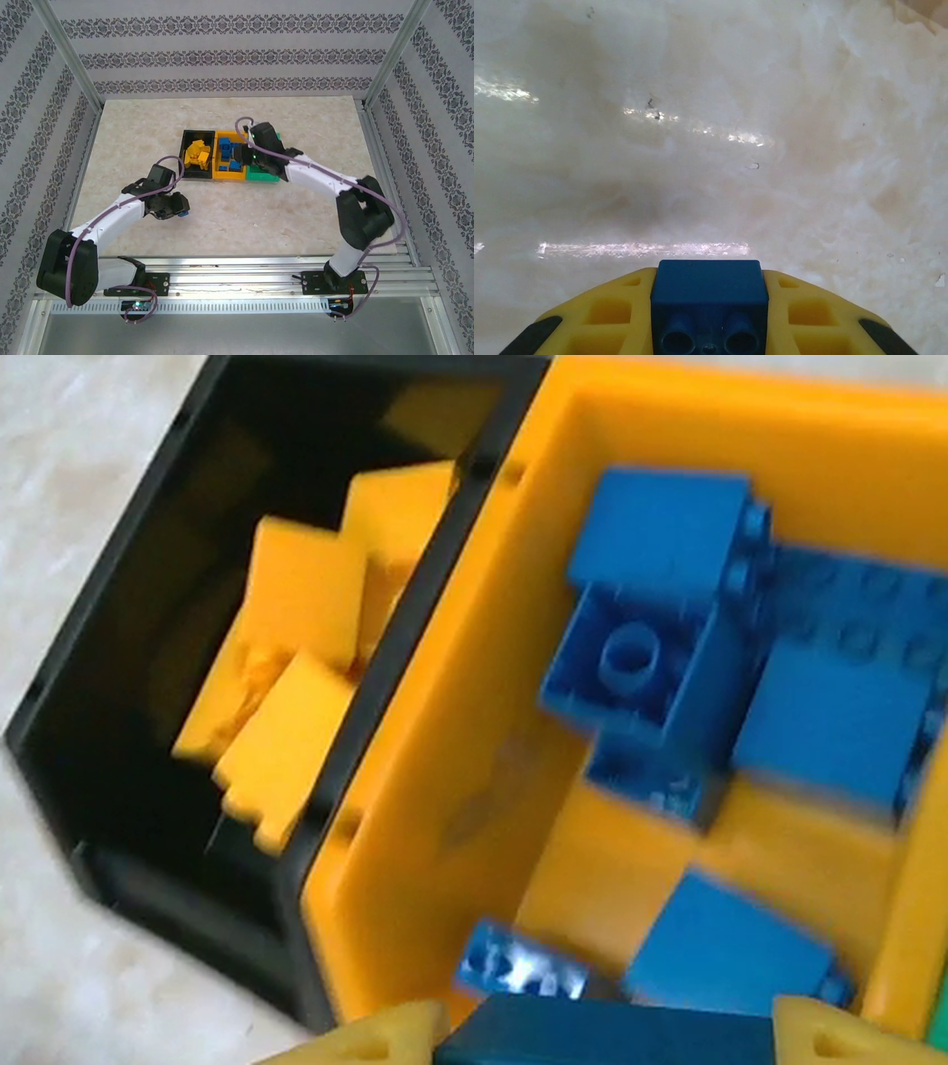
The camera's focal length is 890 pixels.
At what distance from the camera does the black bin at column 128, row 776 appear?
Answer:
about 271 millimeters
Would the gripper have to move left or right to meet the orange bin at column 419, row 845?
Answer:
left
Going 60 millimeters along the direction the fingers point: short of the orange bin at column 419, row 845 still? Write 1 for yes and 0 for no.
Answer:
1
how far is the black bin at column 128, row 776 off the gripper centerline, left or right?
Answer:
138 millimeters to the left
